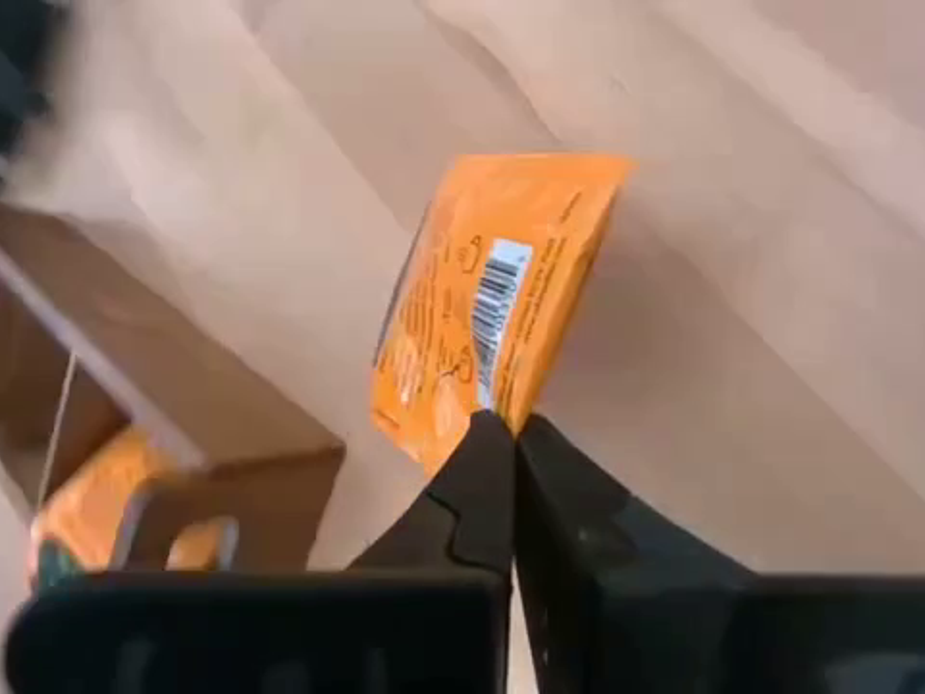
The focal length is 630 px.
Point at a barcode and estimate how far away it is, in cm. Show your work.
Pixel: (507, 261)
Edge pixels: (478, 377), (511, 242)
Span in pixels = sqrt((511 - 478)^2 + (377 - 242)^2) = 139 px
Real span ≈ 2.4 cm
Distance = focal length * real span / span in pixels = 630 * 2.4 / 139 = 10.9 cm
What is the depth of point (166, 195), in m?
0.254
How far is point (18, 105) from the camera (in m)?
0.321
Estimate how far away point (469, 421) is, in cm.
10.7
